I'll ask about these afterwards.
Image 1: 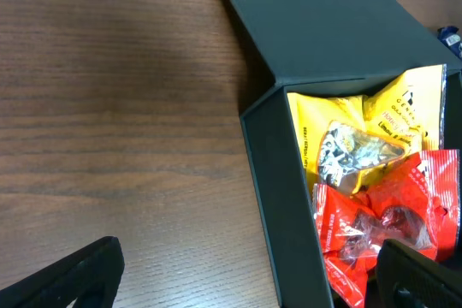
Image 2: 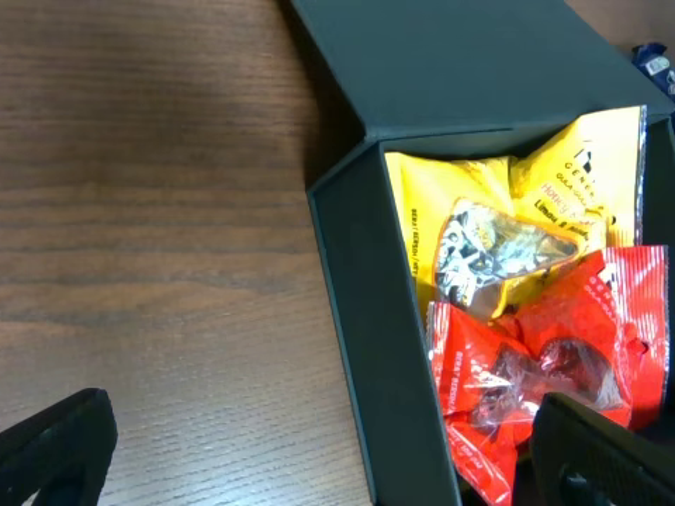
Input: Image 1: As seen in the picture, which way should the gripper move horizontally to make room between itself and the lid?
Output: Left.
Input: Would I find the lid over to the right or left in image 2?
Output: Right.
